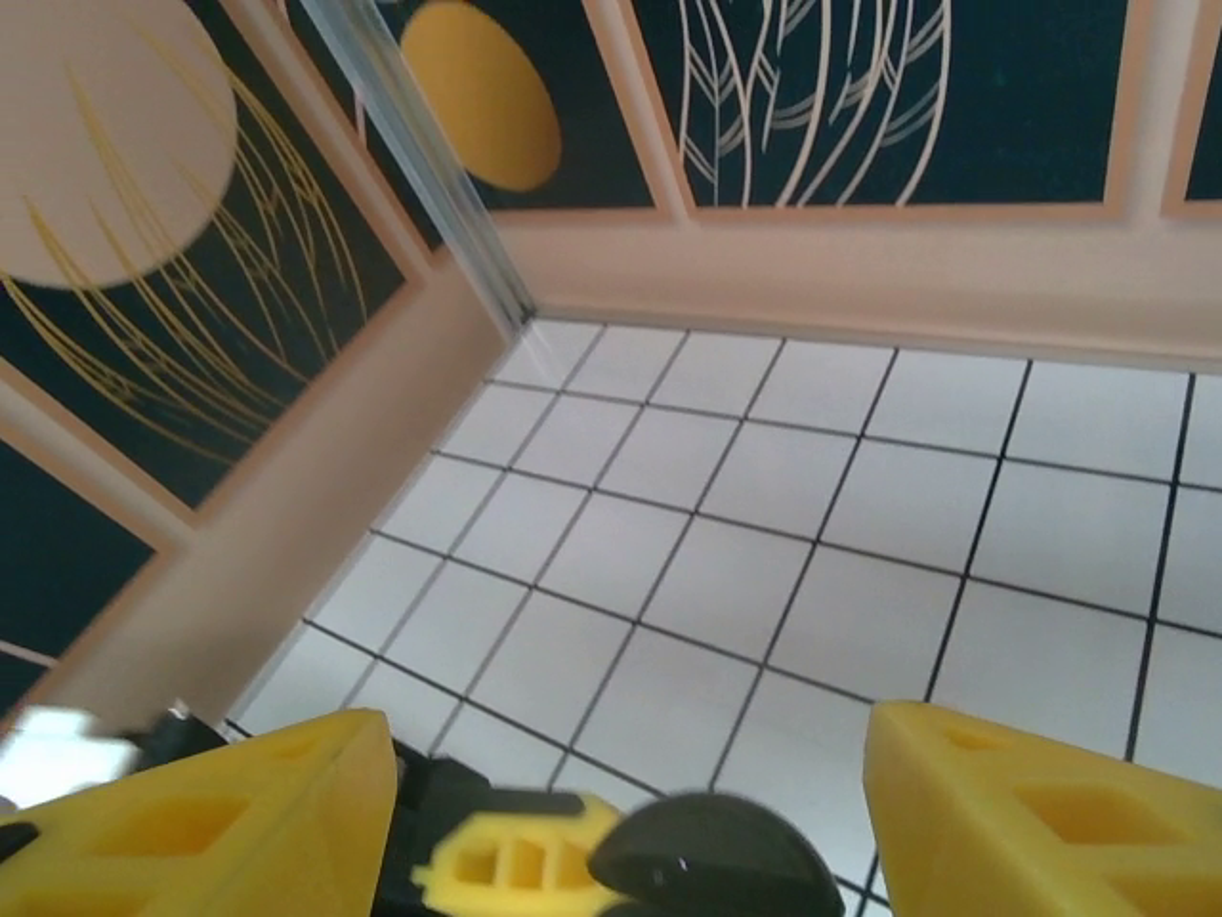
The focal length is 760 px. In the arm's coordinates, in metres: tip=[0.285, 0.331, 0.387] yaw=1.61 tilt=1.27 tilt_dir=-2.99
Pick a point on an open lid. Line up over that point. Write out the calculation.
Open lid: pixel (716, 860)
Going straight down, the gripper lands at: (744, 880)
Offset right in the image ≈ -0.004 m
Offset up in the image ≈ 0.003 m
Image right, in the arm's axes = (cos(yaw), sin(yaw)) = (cos(1.61), sin(1.61)) = (-0.039, 0.999)
Image up, in the arm's axes = (-sin(yaw), cos(yaw)) = (-0.999, -0.039)
Move = offset right × image right + offset up × image up = -0.004 × (-0.039, 0.999) + 0.003 × (-0.999, -0.039) = (-0.003, -0.004) m
New position = tip + move = (0.285, 0.331) + (-0.003, -0.004) = (0.282, 0.327) m
Distance to move = √((-0.003)² + (-0.004)²) = 0.005 m
Already lined up (within 0.02 m)? 0.005 < 0.02, so yes
